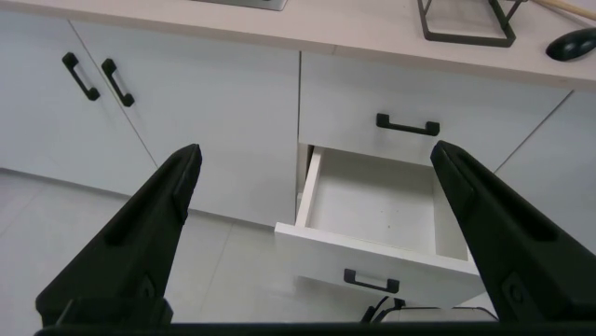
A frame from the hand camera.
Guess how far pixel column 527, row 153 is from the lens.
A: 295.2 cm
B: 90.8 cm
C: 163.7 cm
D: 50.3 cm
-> D
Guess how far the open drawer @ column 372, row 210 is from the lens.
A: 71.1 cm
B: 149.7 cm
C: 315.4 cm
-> A
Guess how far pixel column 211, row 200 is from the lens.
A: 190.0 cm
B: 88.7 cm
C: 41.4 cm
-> B
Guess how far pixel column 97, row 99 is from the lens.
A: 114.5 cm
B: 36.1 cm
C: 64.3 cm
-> C
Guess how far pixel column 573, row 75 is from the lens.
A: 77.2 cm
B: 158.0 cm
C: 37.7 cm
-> C
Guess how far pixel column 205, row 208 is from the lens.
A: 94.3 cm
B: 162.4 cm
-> A
